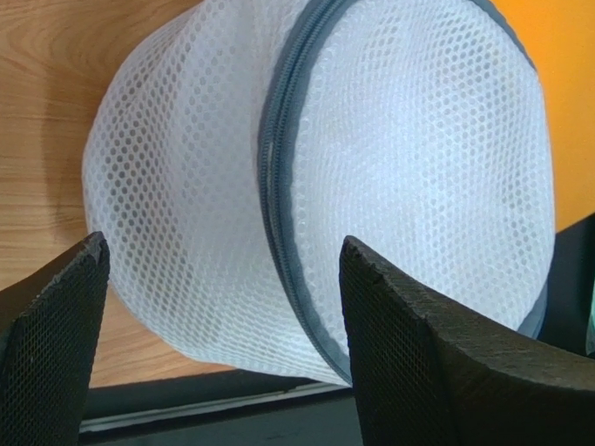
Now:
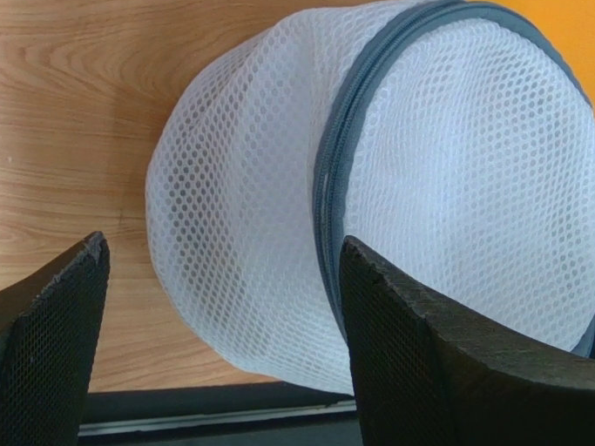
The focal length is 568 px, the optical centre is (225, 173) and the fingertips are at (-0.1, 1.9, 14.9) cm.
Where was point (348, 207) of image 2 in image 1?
[296, 176]
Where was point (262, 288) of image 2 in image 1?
[210, 271]
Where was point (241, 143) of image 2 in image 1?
[181, 117]
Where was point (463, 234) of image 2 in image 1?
[415, 204]
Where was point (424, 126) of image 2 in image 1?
[372, 91]
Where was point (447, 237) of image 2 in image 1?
[399, 207]
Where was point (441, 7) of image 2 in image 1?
out of view
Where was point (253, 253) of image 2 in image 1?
[198, 235]
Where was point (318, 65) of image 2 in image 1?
[258, 28]
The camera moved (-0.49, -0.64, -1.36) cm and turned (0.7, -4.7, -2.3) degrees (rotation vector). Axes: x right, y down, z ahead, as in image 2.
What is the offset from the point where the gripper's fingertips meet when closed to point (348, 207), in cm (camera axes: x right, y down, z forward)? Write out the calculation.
Match in image 1: (296, 176)
Lens distortion: small
Corrected for the turn = (296, 176) rotated by (-0.7, 4.7, 2.3) degrees = (344, 187)
Parallax in y = 187 - 207 = -20 px
Pixels from centre = 187 - 173 = 14 px
Depth = (focal length * move down - pixels from centre * move ahead) / parallax = (568 * (-0.64) - 14 * (-1.36)) / (-20) = (-363.52 - (-19.04)) / (-20) = -344.48 / (-20) = 17.2 cm
Right of the camera = (x - centre x) * depth / focal length = (348 - 225) * 17.2 / 568 = 3.7 cm
Down from the camera = (y - centre y) * depth / focal length = (207 - 173) * 17.2 / 568 = 1.0 cm
From the fingertips = (right, down, depth) - fingertips = (3.7, 1.0, 17.2) - (-0.1, 1.9, 14.9) = (3.8, -0.9, 2.3) cm
Is that point where the fingertips would close? no
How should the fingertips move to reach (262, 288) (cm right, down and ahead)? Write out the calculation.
Match in image 1: (210, 271)
Lens distortion: small
Corrected for the turn = (210, 271) rotated by (-0.7, 4.7, 2.3) degrees = (253, 279)
Parallax in x = 253 - 262 = -9 px, too small to triangulate
Depth ~ 20.6 cm
Right of the camera = (x - centre x) * depth / focal length = (262 - 225) * 20.6 / 568 = 1.3 cm
Down from the camera = (y - centre y) * depth / focal length = (288 - 173) * 20.6 / 568 = 4.2 cm
From the fingertips = (right, down, depth) - fingertips = (1.3, 4.2, 20.6) - (-0.1, 1.9, 14.9) = (1.4, 2.3, 5.7) cm
Is that point where the fingertips would close? no
